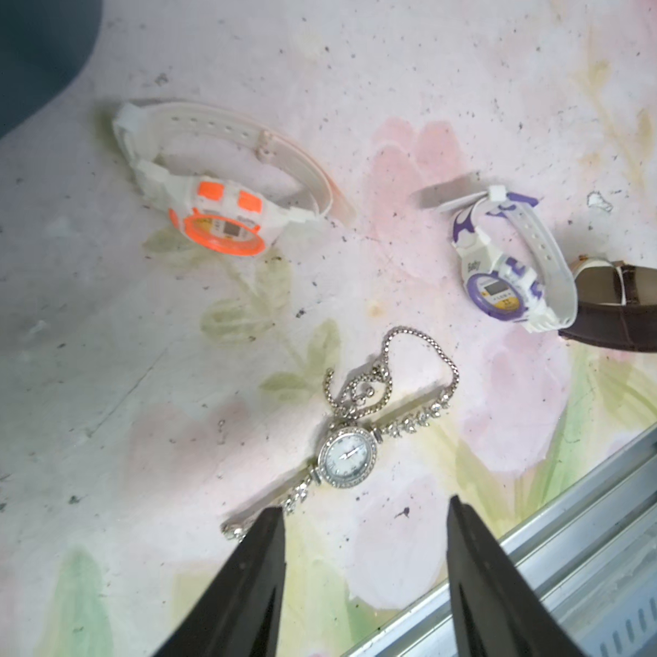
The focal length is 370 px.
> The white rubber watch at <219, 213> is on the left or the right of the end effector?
left
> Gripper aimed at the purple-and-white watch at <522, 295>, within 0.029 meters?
no
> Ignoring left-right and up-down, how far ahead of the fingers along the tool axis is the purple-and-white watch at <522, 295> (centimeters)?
7.1
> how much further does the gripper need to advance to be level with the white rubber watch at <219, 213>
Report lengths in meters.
0.046
